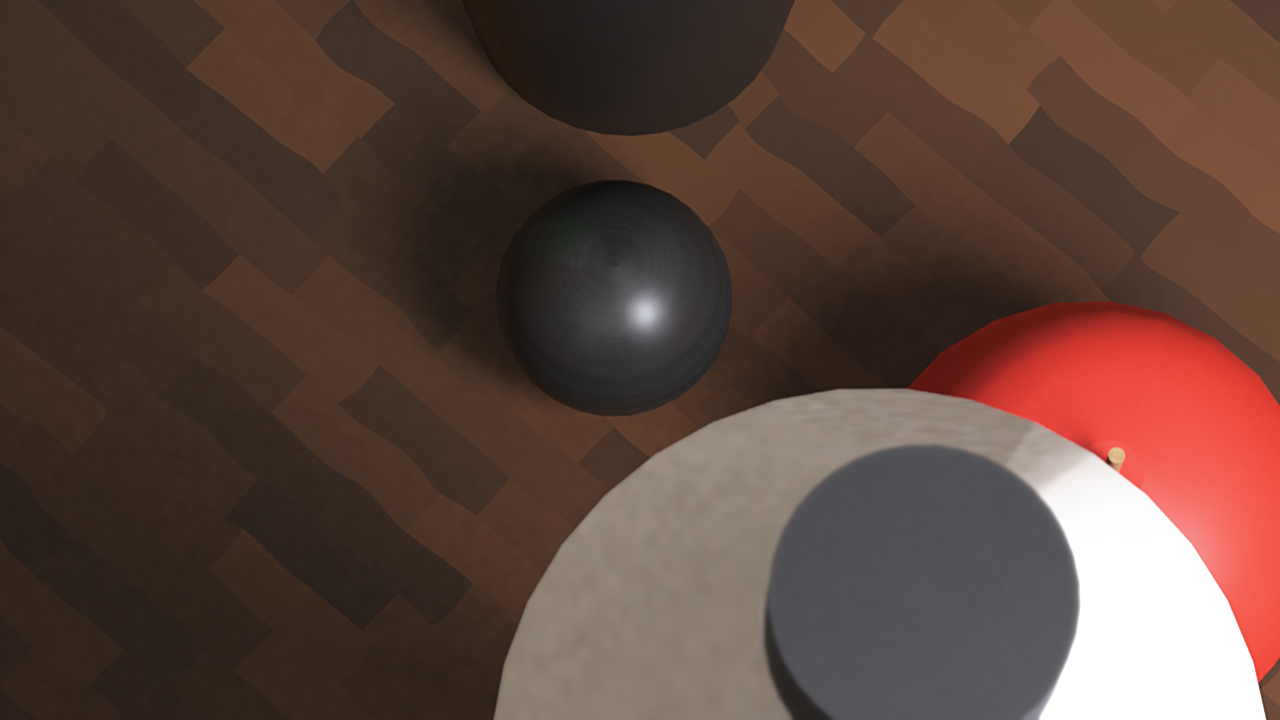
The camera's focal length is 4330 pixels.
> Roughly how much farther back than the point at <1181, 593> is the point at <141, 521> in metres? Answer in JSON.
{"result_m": 0.257}
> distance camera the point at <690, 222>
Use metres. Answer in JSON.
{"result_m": 0.719}
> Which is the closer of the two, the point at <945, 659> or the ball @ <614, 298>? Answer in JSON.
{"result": "point at <945, 659>"}
